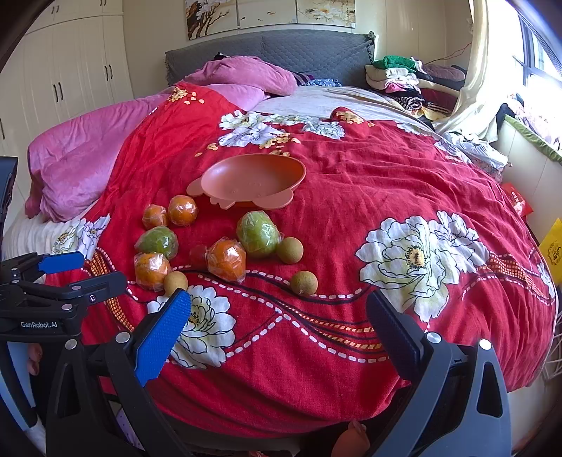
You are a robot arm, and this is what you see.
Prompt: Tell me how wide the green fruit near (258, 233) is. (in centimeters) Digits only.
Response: 3.9

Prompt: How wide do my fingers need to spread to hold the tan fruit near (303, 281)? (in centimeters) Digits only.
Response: 2.4

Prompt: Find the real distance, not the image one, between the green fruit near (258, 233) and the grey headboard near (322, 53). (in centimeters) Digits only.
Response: 211.5

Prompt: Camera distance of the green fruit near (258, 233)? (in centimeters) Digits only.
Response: 20.9

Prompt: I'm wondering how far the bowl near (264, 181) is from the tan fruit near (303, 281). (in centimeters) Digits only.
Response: 18.7

